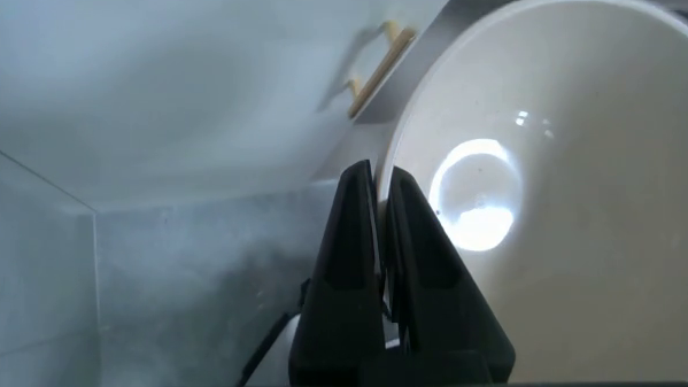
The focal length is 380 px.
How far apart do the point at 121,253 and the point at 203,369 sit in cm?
30.3

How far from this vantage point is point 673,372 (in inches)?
5.17

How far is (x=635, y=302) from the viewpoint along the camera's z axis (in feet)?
0.491

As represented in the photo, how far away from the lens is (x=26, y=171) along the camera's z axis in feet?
1.437

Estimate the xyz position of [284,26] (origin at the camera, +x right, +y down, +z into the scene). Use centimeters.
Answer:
(-4.3, -11.9, 26.8)

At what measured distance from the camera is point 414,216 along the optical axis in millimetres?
96

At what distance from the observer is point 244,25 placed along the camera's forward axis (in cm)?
25.7

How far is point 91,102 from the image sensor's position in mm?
317

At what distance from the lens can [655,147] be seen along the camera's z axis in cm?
14.9

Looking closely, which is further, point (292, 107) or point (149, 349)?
point (149, 349)

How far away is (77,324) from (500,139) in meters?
0.762

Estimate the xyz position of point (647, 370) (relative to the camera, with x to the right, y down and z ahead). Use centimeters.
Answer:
(11.2, 6.5, 13.6)

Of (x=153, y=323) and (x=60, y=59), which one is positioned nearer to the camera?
(x=60, y=59)

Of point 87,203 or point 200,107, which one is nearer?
point 200,107

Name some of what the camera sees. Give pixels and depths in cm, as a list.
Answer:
- cream bowl (580, 190): 16.9 cm
- brass door handle (384, 71): 34.0 cm

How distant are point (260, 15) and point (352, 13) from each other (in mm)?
65

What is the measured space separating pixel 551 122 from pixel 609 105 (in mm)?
22

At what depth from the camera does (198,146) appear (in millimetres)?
470
